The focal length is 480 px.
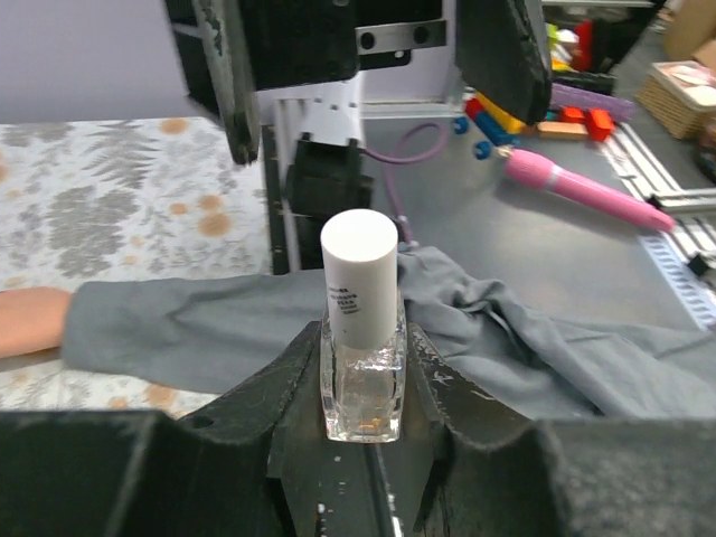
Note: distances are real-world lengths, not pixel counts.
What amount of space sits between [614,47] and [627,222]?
2.676ft

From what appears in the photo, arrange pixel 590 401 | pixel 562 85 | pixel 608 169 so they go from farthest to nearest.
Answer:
1. pixel 562 85
2. pixel 608 169
3. pixel 590 401

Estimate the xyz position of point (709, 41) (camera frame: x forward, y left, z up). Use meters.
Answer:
(2.420, -1.815, 1.168)

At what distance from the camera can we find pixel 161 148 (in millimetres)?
680

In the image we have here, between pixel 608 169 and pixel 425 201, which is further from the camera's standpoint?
pixel 608 169

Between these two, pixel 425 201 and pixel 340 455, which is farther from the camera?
pixel 425 201

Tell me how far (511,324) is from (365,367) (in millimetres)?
372

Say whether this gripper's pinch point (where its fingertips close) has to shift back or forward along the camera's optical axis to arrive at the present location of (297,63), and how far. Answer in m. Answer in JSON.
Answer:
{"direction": "forward", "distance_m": 0.019}

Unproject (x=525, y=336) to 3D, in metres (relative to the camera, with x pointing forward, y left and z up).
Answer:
(0.445, -0.157, -0.063)

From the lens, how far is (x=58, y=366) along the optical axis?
467 mm

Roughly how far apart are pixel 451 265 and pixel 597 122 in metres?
0.49

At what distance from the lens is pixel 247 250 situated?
0.57 meters

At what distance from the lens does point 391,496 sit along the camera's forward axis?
16.23 inches

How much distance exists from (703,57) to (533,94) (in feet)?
10.09

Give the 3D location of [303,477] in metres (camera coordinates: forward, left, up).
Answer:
(0.092, 0.010, -0.040)

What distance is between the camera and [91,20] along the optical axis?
63.6 centimetres

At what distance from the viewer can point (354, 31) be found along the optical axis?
16.5 centimetres

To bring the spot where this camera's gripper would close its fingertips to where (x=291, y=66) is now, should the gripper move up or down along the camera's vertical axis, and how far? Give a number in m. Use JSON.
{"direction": "up", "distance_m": 0.091}

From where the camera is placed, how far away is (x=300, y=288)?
0.49 m

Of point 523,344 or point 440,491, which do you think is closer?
point 440,491

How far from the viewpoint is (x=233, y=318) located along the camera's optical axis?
18.34 inches

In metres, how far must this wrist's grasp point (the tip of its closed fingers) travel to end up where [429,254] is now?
0.29

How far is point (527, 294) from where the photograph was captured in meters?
0.56

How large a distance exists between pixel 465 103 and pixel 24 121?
2.165 feet

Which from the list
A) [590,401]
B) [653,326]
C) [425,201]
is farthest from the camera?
[425,201]

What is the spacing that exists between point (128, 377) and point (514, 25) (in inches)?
18.40

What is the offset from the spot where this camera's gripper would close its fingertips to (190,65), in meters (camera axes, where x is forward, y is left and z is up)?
(0.008, 0.056, 0.086)
